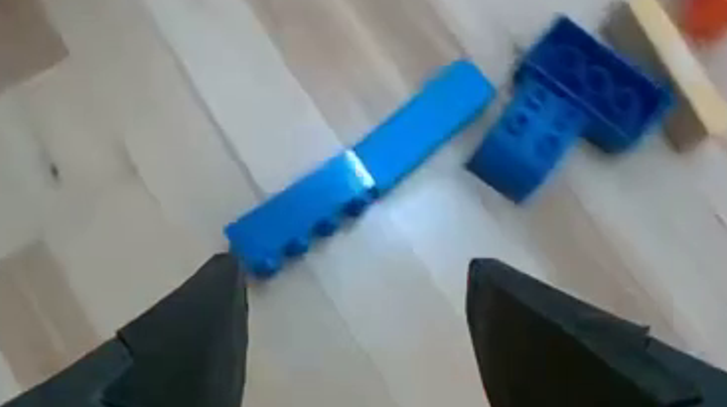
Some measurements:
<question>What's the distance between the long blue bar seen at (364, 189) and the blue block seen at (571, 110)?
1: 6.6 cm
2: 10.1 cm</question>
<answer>2: 10.1 cm</answer>
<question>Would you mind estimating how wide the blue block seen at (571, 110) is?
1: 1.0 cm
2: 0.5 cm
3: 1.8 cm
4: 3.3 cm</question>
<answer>4: 3.3 cm</answer>
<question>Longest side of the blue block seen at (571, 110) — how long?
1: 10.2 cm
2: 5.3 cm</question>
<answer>2: 5.3 cm</answer>
